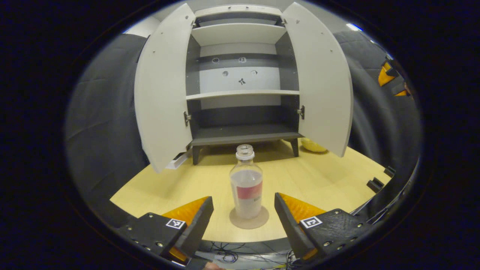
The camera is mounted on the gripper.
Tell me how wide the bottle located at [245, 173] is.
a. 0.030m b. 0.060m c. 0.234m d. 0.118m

b. 0.060m

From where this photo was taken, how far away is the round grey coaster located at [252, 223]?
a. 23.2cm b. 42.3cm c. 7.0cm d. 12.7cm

a. 23.2cm

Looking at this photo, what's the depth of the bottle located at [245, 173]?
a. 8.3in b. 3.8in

a. 8.3in

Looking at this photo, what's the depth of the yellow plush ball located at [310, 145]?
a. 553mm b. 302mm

a. 553mm

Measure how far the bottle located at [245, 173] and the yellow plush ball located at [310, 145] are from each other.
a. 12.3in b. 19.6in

b. 19.6in

